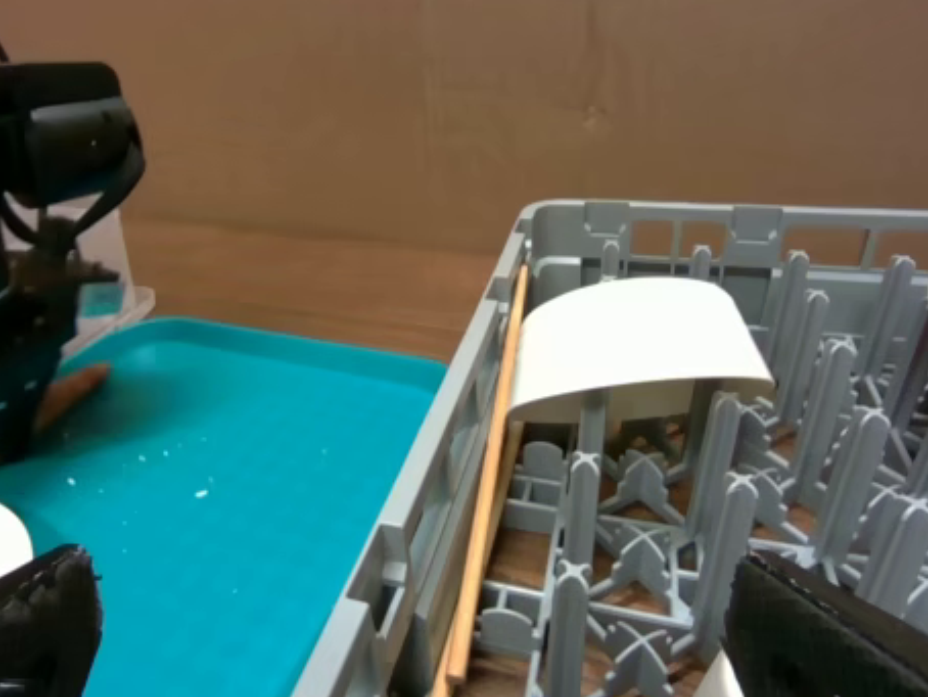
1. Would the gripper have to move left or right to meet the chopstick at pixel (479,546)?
Easy: right.
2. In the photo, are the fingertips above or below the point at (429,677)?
The fingertips appear above the point at (429,677) in the photo.
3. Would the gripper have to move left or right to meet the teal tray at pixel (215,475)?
Easy: left.
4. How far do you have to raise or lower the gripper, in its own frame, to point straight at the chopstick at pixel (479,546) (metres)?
It's 0.119 metres down in the gripper's frame.
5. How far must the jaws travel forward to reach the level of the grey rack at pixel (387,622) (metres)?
0.077 metres along the approach axis.
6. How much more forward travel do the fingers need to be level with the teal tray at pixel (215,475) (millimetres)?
Roughly 244 millimetres.
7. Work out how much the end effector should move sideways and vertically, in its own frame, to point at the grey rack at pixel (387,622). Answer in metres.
Shift 0.008 metres left and 0.092 metres down.
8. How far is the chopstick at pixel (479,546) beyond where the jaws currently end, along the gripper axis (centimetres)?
Still 14.1 centimetres.
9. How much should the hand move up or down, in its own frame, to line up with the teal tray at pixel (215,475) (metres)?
Move 0.159 metres down.
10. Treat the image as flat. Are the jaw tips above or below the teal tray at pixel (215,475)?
In the image, the jaw tips are below the teal tray at pixel (215,475).
